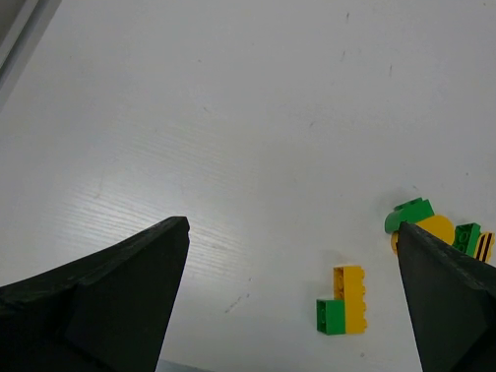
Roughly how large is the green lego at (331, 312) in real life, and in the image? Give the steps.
Physical span ≈ 3.1 cm
Edge pixels: (331, 299), (331, 334)
Apparent span = 334 − 299 = 35 px
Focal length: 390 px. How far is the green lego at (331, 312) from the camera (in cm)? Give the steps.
Depth = focal length × physical span / apparent span = 390 × 3.1 / 35 = 34.5 cm
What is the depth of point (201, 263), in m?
0.373
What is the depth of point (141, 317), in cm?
10.9
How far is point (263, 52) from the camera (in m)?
0.440
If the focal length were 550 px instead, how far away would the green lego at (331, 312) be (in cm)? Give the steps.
Depth = focal length × physical span / apparent span = 550 × 3.1 / 35 = 48.7 cm
